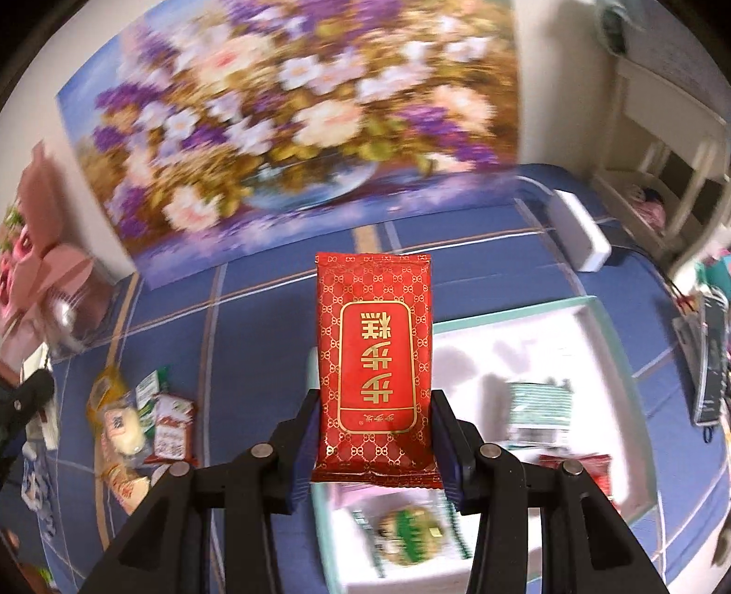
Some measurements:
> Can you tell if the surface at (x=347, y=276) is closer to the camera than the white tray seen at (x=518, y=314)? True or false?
true
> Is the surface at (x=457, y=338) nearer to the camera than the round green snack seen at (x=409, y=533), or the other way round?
the round green snack seen at (x=409, y=533)
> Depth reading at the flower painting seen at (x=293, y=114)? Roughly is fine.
265 mm
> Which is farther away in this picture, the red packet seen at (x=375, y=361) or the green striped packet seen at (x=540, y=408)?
the green striped packet
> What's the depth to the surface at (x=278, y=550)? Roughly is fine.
167 mm
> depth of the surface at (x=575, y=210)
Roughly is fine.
282 mm
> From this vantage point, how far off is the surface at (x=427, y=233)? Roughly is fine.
351 mm
